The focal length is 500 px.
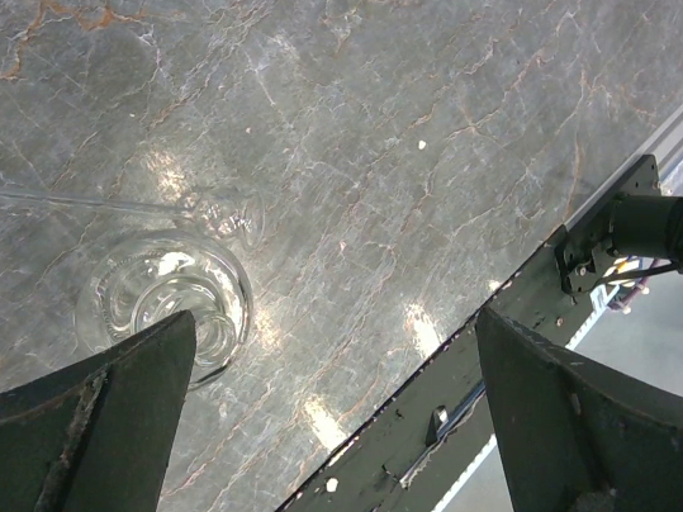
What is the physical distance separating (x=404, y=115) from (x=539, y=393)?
27.8cm

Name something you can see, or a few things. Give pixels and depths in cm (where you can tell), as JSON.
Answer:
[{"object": "glass flask", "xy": [162, 298]}, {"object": "bench", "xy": [434, 104], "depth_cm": 36.3}]

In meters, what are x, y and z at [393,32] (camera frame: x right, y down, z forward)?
(0.035, -0.151, 0.334)

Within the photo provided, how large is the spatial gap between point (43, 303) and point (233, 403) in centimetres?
12.0

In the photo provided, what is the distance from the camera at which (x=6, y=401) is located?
0.08 meters

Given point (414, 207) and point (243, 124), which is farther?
point (414, 207)

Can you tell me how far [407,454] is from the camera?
15.27 inches

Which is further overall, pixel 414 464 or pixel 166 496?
pixel 414 464

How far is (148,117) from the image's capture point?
251mm

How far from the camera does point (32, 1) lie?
0.22 m

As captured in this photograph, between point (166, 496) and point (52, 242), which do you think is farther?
point (166, 496)

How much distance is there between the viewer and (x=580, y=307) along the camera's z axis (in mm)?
510

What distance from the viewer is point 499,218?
1.387ft

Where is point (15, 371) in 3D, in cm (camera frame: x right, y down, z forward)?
(-15.3, 5.4, 23.0)

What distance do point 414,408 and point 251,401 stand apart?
143 millimetres

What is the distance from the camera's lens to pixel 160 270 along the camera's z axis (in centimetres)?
26.3

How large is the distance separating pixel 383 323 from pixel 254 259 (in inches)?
4.51

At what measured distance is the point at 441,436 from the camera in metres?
0.41
